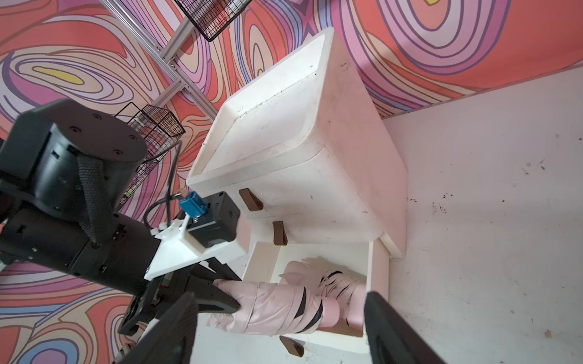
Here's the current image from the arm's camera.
Of the point at (471,47) and the point at (271,48), which lies nearer to the camera?
A. the point at (271,48)
B. the point at (471,47)
B
is the point at (245,356) nearer to camera compared to the point at (242,147)
A. Yes
B. No
B
Quick one: the point at (551,246) or the point at (11,117), which is farther out from the camera?
A. the point at (551,246)
B. the point at (11,117)
B
Let me know the depth of the point at (366,220).
A. 30 centimeters
B. 18 centimeters
A
Roughly how far is the point at (242,147) from the point at (11,117) in the actual scene?
A. 36 centimeters
B. 65 centimeters
C. 119 centimeters
B
Taking depth into account, what's the distance between the point at (366,220) and the point at (245,356)?
A. 32 centimeters
B. 17 centimeters
A
